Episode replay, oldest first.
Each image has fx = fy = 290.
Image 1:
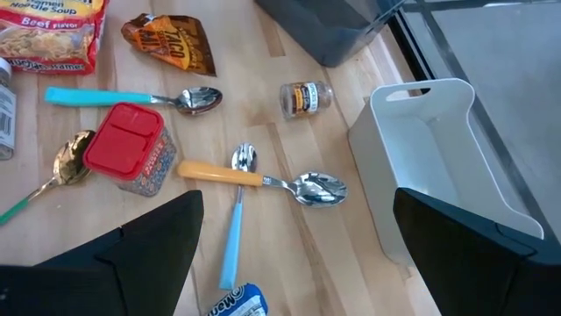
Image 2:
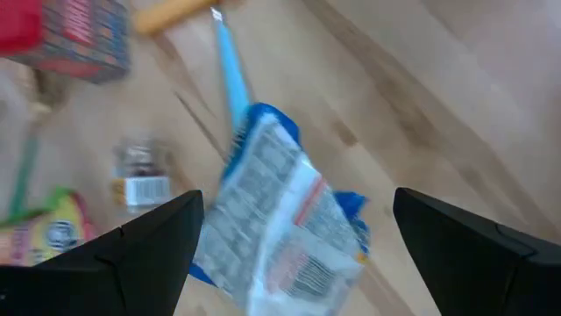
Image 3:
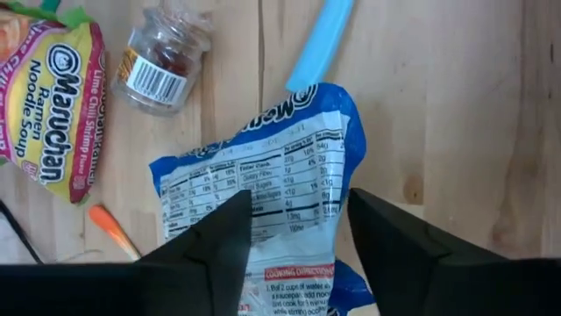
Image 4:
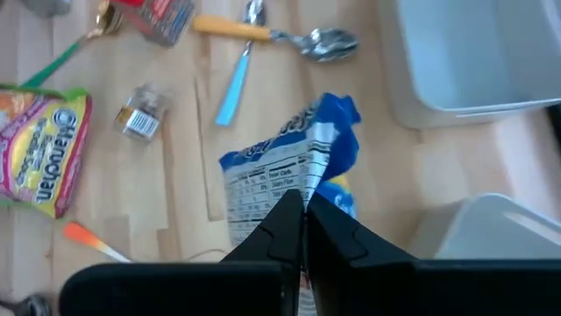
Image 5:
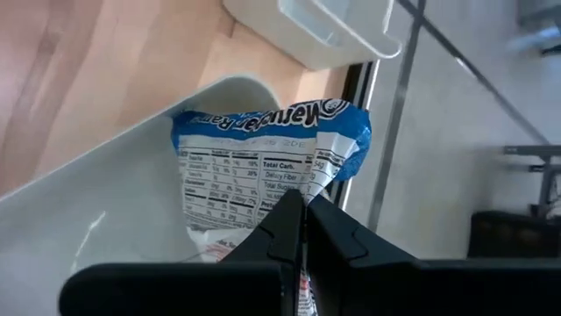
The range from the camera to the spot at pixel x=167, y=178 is 20.8 cm.
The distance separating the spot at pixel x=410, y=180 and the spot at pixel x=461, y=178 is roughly 60.1 cm.
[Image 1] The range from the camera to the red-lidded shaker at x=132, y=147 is 24.2 cm.
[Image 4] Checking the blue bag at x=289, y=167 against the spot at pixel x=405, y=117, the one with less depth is the blue bag at x=289, y=167.
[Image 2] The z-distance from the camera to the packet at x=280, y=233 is 14.5 cm.
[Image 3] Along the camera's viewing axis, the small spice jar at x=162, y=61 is 15.2 cm out.
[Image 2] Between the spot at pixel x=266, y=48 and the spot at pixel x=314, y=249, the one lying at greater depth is the spot at pixel x=266, y=48.
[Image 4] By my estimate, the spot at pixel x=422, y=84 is 30.4 cm from the camera.
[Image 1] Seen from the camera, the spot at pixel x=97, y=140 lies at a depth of 24.0 cm.
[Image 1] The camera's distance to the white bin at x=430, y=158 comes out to 37.9 cm.
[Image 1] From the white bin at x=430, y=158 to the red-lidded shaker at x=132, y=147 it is 35.4 cm.
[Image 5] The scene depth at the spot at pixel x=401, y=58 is 167.7 cm.
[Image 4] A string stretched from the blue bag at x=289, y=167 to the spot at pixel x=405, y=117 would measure 20.4 cm.
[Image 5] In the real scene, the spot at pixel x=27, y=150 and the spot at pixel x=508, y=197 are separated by 313.9 cm, point to point.
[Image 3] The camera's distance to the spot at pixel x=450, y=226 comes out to 13.0 cm.
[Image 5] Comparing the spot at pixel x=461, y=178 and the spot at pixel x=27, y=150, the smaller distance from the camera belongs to the spot at pixel x=27, y=150.
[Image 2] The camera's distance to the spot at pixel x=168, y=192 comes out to 21.4 cm.
